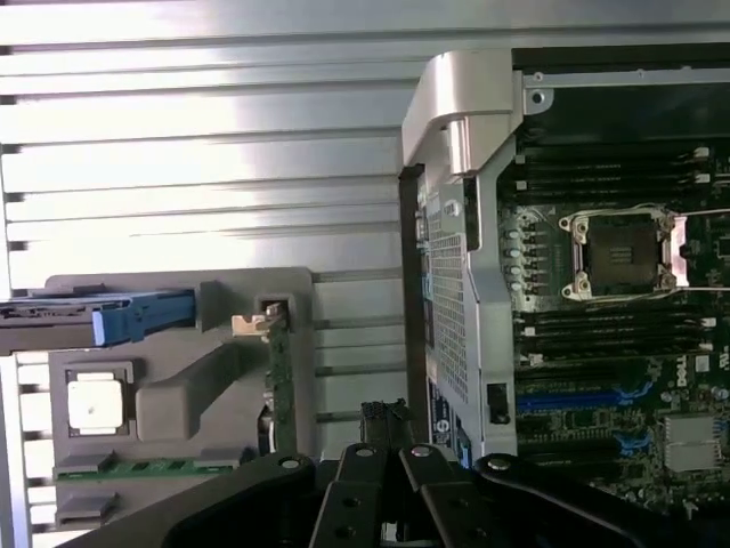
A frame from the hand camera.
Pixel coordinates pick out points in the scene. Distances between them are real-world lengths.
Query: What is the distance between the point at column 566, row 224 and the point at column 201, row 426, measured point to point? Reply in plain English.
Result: Close to 34.5 cm.
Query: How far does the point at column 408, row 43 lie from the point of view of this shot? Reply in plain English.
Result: Looks like 37.4 cm.
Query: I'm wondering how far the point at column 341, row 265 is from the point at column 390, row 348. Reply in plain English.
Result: It comes to 8.2 cm.
